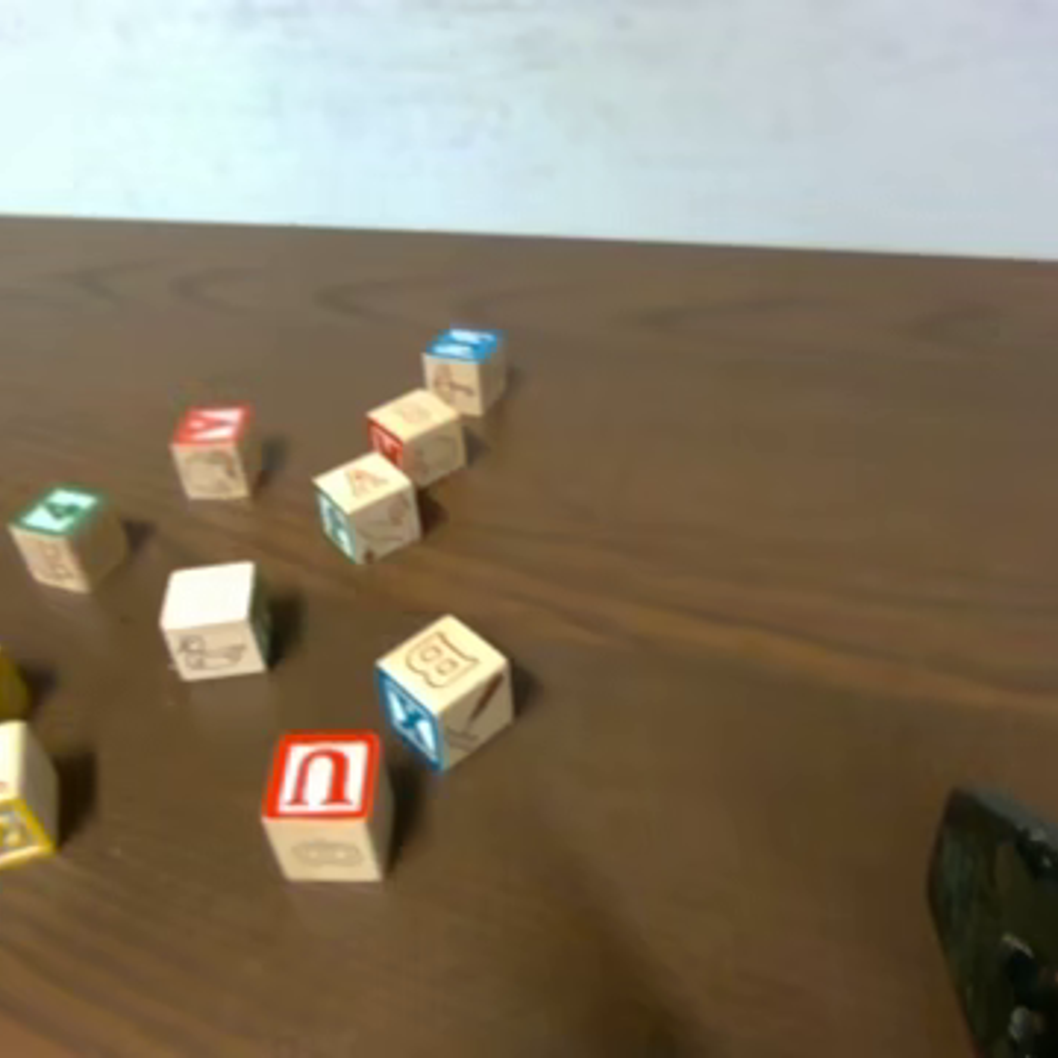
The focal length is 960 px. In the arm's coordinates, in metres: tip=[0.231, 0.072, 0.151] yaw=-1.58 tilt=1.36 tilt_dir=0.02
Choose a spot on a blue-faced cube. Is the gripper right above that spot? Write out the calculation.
Blue-faced cube: at (465, 365)
Spot straight below the gripper: below the image
Offset right in the image ≈ -0.006 m
Offset up in the image ≈ 0.339 m
Image right, in the arm's axes = (cos(yaw), sin(yaw)) = (cos(-1.58), sin(-1.58)) = (-0.009, -1.000)
Image up, in the arm's axes = (-sin(yaw), cos(yaw)) = (1.000, -0.009)
Move = offset right × image right + offset up × image up = -0.006 × (-0.009, -1.000) + 0.339 × (1.000, -0.009) = (0.339, 0.003) m
Target = tip + move = (0.231, 0.072) + (0.339, 0.003) = (0.570, 0.075) m
Length of the move = √(0.339² + 0.003²) = 0.339 m
Lined up (within 0.02 m)? 0.339 ≥ 0.02, so no
